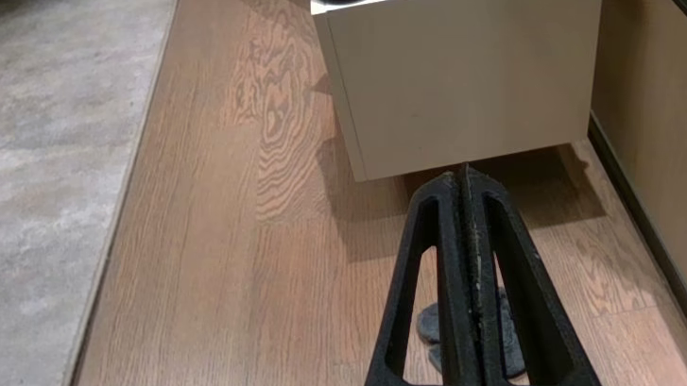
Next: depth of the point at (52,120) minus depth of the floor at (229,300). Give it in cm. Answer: 46.6
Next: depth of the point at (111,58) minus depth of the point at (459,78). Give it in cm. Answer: 76.8
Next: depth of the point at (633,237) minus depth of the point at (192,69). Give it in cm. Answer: -60.2
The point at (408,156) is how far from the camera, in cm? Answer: 93.8
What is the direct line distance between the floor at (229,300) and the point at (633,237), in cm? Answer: 65.3
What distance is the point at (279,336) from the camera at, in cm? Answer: 91.7
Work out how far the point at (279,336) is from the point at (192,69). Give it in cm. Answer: 83.6
